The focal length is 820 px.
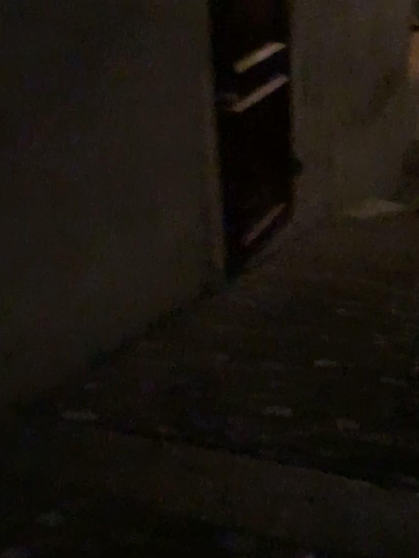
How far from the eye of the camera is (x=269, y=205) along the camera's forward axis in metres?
4.64

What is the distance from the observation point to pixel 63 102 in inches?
110

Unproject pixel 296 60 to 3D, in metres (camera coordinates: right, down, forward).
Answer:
(0.51, -1.29, 4.79)

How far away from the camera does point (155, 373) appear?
3.15 metres

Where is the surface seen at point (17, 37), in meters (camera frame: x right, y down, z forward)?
(-0.58, -0.73, 2.52)

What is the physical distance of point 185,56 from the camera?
353cm

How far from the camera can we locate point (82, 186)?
2.97 m

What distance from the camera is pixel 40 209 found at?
2768mm

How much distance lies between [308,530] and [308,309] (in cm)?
189

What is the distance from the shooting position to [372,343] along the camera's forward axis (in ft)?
11.4

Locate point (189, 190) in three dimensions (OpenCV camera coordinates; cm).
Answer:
(-9, -41, 378)

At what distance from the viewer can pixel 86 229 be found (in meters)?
3.04

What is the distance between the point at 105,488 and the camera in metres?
2.28

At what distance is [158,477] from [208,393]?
0.68 m
